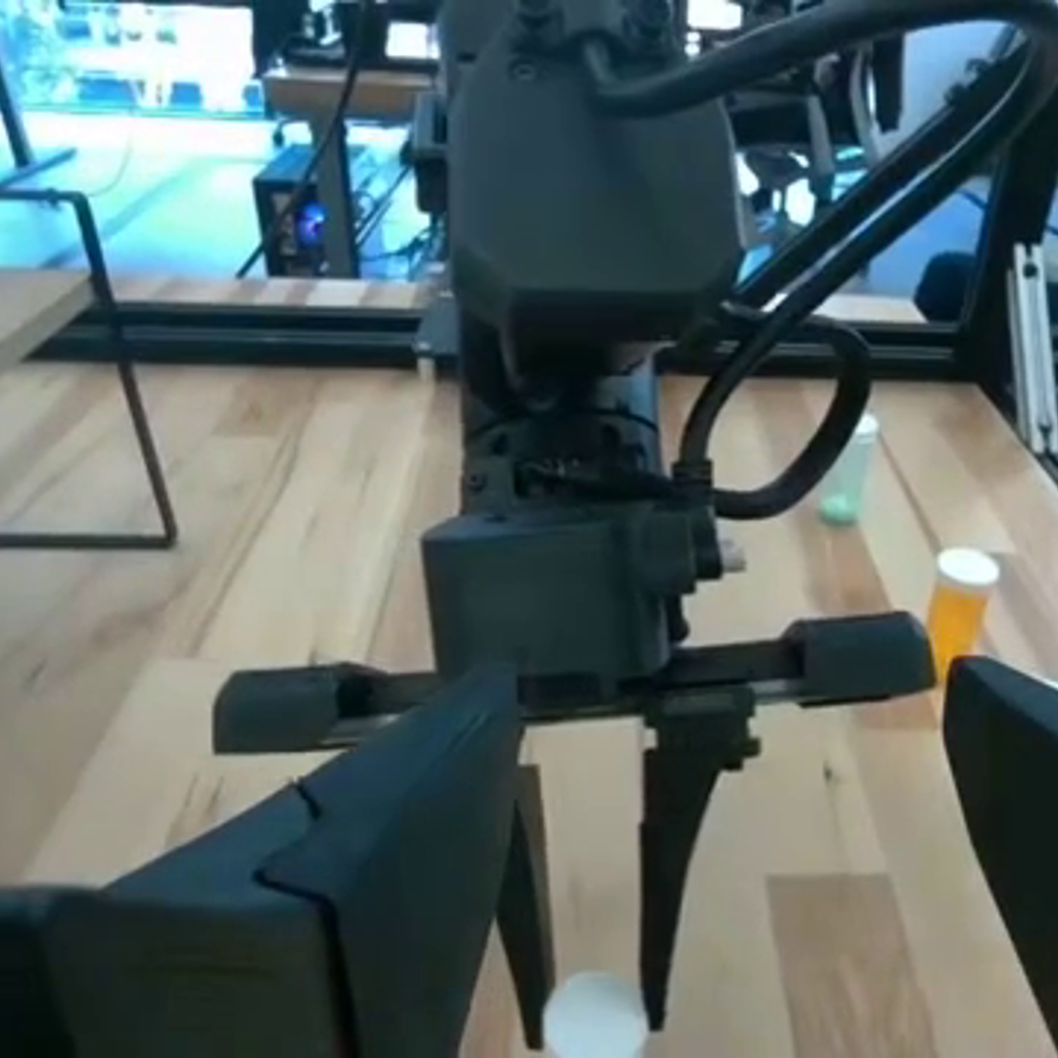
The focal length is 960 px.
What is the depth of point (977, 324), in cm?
72.3
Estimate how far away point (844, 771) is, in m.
0.395
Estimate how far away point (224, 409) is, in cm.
63.5
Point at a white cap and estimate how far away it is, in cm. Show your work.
Pixel: (592, 1015)
Edge pixels: (545, 1015), (645, 1015)
Size in pixels = 645 - 545 = 100 px
Real size ≈ 2.5 cm
Distance from the camera = focal length × real size / size in pixels = 960 × 2.5 / 100 = 24.0 cm
